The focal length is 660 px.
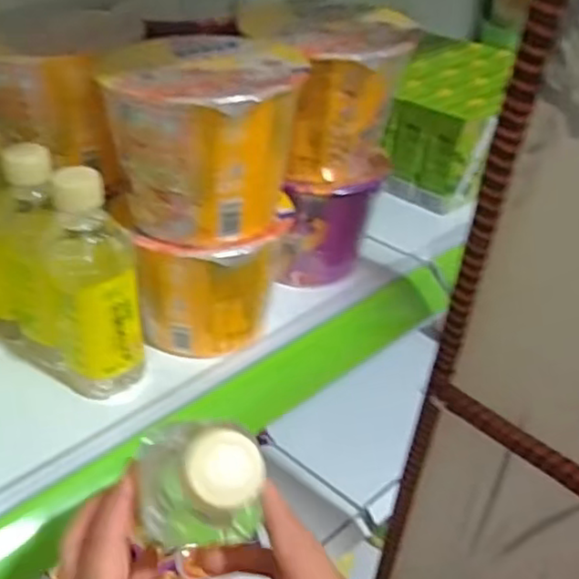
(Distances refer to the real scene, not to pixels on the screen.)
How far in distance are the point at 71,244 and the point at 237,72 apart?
16.3 cm

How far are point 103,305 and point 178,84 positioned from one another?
0.153m

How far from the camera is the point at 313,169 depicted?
0.609 meters

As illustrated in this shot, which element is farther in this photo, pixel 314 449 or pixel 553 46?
pixel 314 449

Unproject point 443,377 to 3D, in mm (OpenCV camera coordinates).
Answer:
(152, 94, 686)

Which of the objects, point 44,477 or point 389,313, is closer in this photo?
point 44,477

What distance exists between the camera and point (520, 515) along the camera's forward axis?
691 mm

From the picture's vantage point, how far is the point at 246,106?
0.442 metres

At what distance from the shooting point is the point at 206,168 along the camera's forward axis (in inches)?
18.28

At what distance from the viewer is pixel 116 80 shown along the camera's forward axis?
459 mm

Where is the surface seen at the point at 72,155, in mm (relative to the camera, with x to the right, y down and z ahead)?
(-176, -104, 545)

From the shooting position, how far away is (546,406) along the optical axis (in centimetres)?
64.8

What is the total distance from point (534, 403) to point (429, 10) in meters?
0.366

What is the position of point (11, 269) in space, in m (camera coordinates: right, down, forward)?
(-0.217, -0.015, 0.504)

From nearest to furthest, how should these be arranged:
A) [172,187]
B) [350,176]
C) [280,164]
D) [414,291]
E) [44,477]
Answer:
[44,477] → [172,187] → [280,164] → [350,176] → [414,291]

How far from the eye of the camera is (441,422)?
0.721 meters

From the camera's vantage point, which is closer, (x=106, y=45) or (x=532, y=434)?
(x=106, y=45)

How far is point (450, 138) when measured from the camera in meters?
0.786

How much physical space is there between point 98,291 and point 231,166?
0.123m

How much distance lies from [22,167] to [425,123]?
18.84 inches

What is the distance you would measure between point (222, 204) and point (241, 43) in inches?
5.35

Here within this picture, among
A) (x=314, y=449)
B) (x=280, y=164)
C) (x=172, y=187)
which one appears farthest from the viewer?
(x=314, y=449)

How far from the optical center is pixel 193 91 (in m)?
0.450
